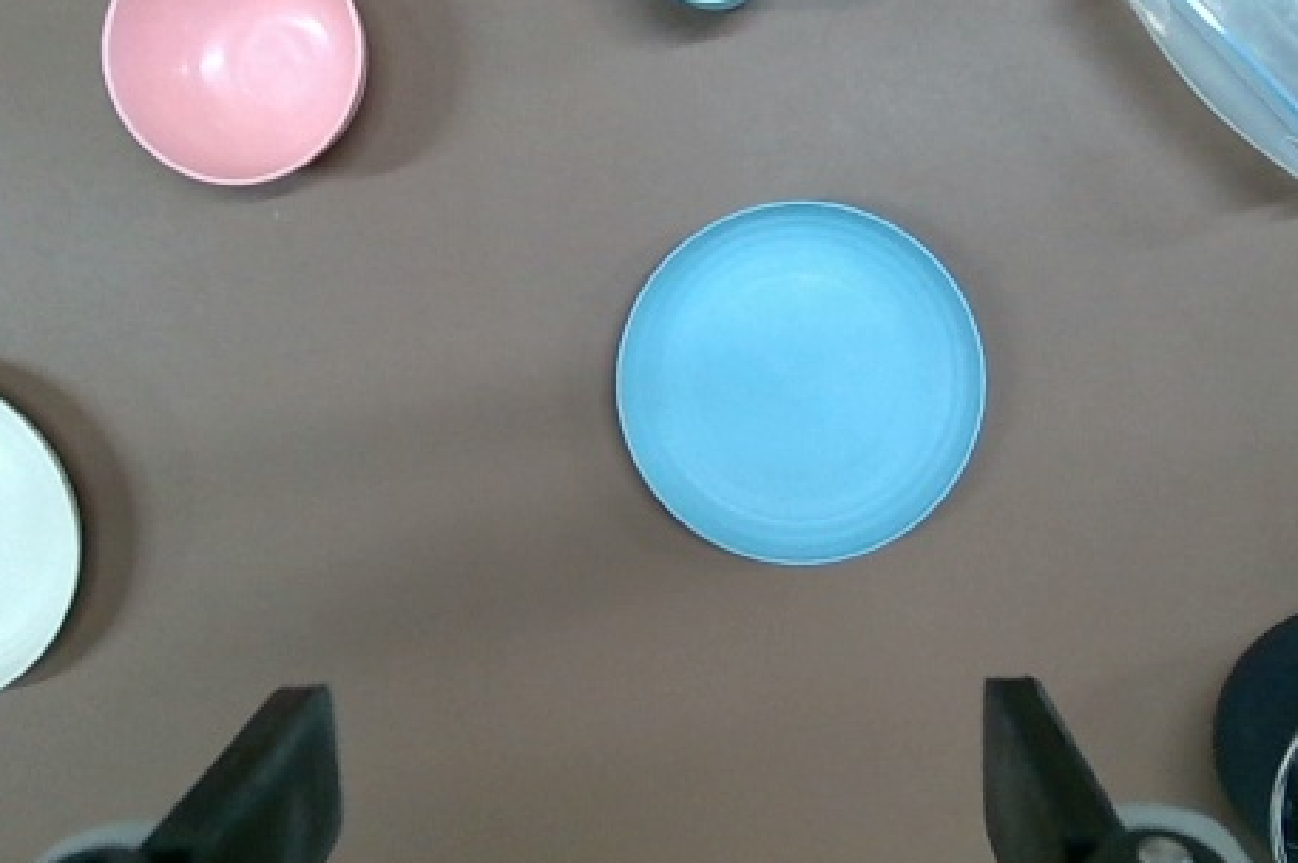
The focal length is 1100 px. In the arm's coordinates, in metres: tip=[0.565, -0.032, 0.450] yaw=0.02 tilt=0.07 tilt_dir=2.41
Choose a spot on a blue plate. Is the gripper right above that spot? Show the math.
Blue plate: pixel (802, 347)
Spot straight below the gripper: (750, 347)
Error right in the image ~ 0.029 m
Error up in the image ~ -0.001 m
Image right, in the arm's axes = (cos(yaw), sin(yaw)) = (cos(0.02), sin(0.02)) = (1.000, 0.020)
Image up, in the arm's axes = (-sin(yaw), cos(yaw)) = (-0.020, 1.000)
Move = error right * image right + error up * image up = 0.029 * (1.000, 0.020) + (-0.001) * (-0.020, 1.000) = (0.029, 0.000) m
Goal = tip + move = (0.565, -0.032) + (0.029, 0.000) = (0.594, -0.032) m
Distance to move = sqrt(0.029**2 + 0.000**2) = 0.029 m
Lined up (within 0.02 m)? 0.029 >= 0.02, so no
